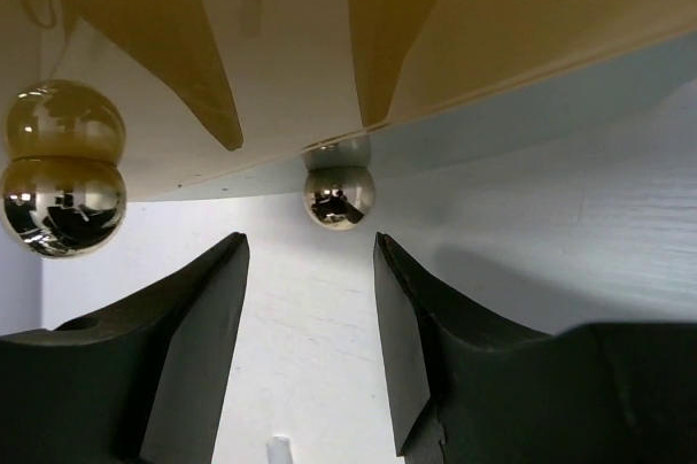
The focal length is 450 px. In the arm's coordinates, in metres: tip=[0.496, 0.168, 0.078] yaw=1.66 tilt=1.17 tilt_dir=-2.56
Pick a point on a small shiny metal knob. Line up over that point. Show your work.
Small shiny metal knob: pixel (340, 195)
Spot straight below the gripper: (310, 245)
Offset right in the picture: about 0.010 m
Offset up in the picture: about 0.016 m
Picture right, in the arm's axes = (cos(yaw), sin(yaw)) = (cos(1.66), sin(1.66)) = (-0.089, 0.996)
Picture up, in the arm's axes = (-sin(yaw), cos(yaw)) = (-0.996, -0.089)
Move = offset right * picture right + offset up * picture up = 0.010 * (-0.089, 0.996) + 0.016 * (-0.996, -0.089) = (-0.017, 0.009) m
Goal = tip + move = (0.496, 0.168) + (-0.017, 0.009) = (0.479, 0.177) m
Distance to move = sqrt((-0.017)^2 + 0.009^2) = 0.019 m
Lined up to begin with (within 0.02 m)? 0.019 < 0.02, so yes
